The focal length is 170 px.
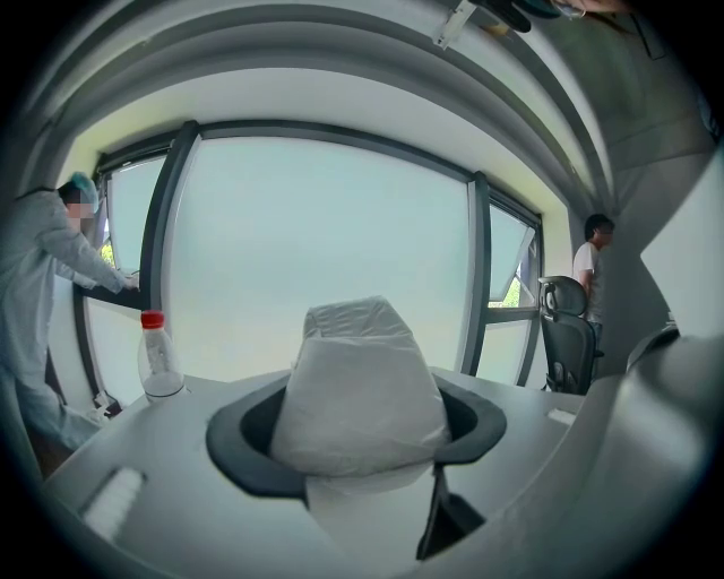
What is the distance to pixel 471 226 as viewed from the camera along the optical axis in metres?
0.914

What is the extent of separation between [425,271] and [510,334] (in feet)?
3.219

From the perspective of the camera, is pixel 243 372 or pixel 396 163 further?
pixel 396 163

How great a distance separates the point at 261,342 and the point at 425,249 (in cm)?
92.4

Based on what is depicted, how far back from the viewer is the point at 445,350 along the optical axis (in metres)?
0.923

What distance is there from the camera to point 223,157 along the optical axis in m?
0.583

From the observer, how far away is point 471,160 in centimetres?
74.2

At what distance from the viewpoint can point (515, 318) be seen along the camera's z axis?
1004mm

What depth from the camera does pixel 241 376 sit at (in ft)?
2.145

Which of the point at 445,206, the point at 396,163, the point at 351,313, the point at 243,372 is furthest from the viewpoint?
the point at 445,206

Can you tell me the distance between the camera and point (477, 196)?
33.83 inches

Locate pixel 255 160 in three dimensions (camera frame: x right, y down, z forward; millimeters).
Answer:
(-515, -612, 631)

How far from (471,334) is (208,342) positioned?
4.486 ft

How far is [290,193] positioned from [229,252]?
37.9cm

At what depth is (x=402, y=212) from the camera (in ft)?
2.706

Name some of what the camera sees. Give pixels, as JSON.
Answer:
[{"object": "packet", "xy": [362, 383]}, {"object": "person", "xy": [50, 294]}]

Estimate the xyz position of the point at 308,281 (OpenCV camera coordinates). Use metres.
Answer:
(-0.233, -0.024, 0.723)
